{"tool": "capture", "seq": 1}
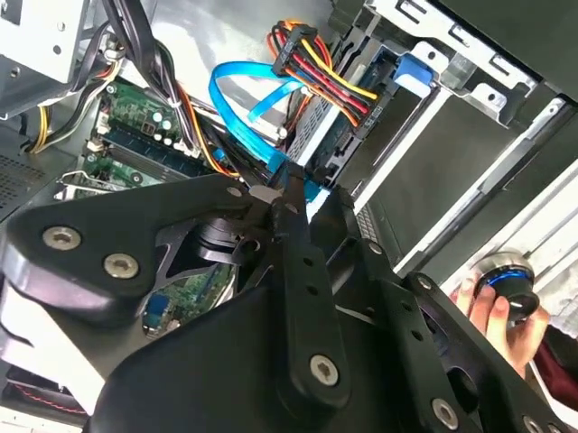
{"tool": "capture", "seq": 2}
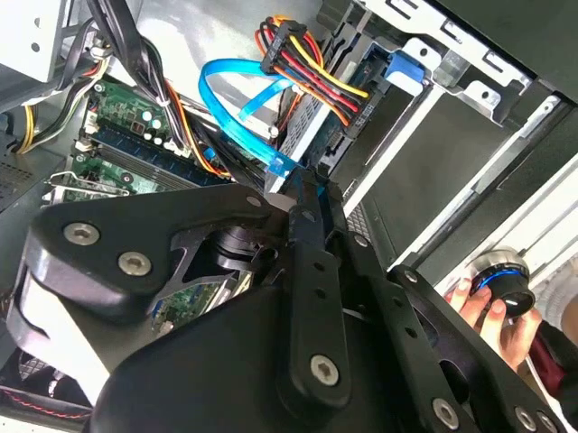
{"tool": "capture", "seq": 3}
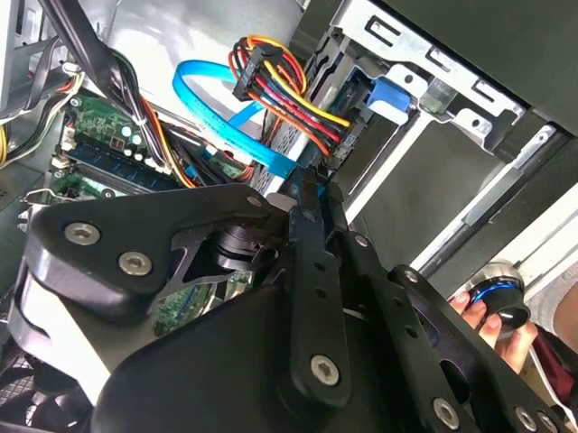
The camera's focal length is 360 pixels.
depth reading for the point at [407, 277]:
117 mm
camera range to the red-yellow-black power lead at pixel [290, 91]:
144 mm
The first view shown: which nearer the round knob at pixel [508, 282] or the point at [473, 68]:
the point at [473, 68]
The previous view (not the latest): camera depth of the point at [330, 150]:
181 mm
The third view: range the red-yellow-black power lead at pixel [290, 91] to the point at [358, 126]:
31 mm
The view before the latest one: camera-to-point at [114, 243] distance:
71 mm
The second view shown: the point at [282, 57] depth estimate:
160 mm
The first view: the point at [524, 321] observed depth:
422 mm
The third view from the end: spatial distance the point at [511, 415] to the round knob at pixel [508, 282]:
376 mm
